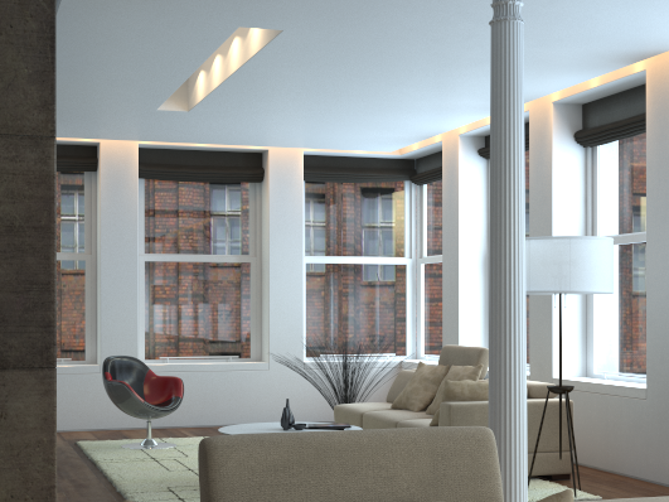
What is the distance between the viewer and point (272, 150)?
12261 millimetres

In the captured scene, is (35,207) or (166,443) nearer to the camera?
(35,207)

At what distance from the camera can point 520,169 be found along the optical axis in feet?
17.3

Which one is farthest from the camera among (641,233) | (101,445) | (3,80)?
(101,445)

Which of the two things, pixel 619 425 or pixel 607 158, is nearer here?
pixel 619 425

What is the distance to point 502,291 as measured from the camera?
17.1 feet

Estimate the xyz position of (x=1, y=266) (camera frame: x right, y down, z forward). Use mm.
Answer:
(-1427, 68, 4767)

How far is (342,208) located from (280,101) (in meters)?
3.57

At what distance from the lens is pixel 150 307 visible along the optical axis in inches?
475

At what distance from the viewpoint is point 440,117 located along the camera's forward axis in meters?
10.3

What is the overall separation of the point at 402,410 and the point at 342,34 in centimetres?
361

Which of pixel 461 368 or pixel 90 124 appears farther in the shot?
pixel 90 124

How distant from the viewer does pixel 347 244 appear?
42.2 ft

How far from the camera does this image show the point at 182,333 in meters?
12.2

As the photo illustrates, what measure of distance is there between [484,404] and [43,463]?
3959 millimetres

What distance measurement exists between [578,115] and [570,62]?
5.52 feet

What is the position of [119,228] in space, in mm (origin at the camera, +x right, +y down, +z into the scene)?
(-2256, -229, 11680)

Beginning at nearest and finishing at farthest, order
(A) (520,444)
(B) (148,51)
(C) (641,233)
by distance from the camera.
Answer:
(A) (520,444) → (B) (148,51) → (C) (641,233)

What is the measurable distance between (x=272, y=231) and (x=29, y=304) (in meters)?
7.46

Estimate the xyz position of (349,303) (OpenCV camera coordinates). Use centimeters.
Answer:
(17, 60, 1280)

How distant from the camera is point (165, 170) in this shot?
12.0 meters

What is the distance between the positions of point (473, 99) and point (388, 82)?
1.01 m

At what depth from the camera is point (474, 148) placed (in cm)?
1134
